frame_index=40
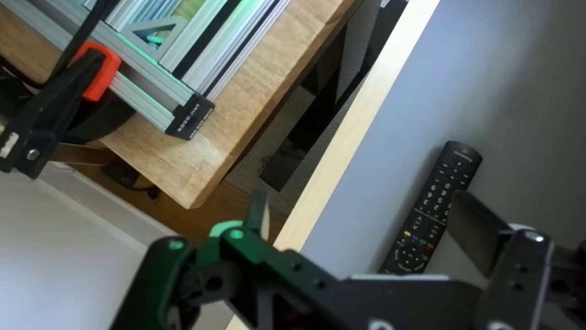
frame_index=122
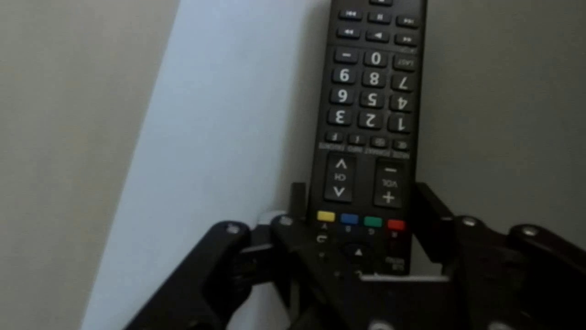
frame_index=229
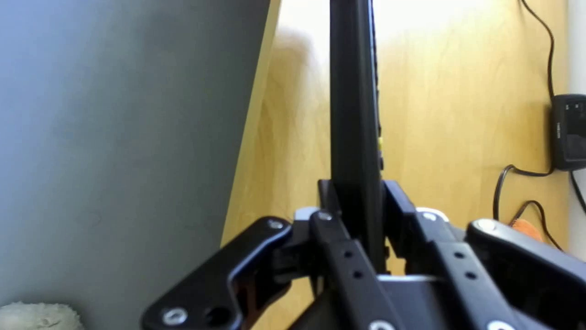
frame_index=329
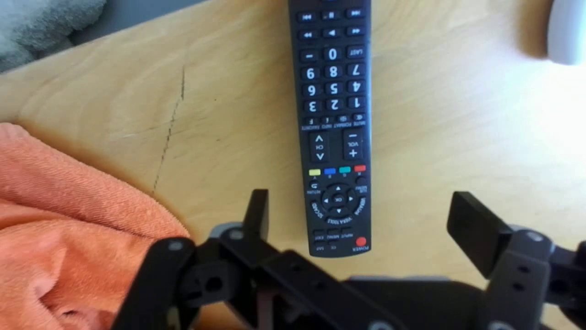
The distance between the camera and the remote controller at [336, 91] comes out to 8 in.
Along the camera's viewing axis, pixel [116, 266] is 10 in out.
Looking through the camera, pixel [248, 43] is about 9 in away.
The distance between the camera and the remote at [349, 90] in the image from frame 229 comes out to 6 in.
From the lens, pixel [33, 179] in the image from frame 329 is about 10 in away.
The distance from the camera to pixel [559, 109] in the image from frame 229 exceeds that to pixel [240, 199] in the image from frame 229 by 9 in.
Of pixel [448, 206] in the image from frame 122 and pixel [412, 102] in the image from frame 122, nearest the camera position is pixel [412, 102] in the image from frame 122.
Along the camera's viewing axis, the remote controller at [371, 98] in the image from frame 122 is 6 in out.
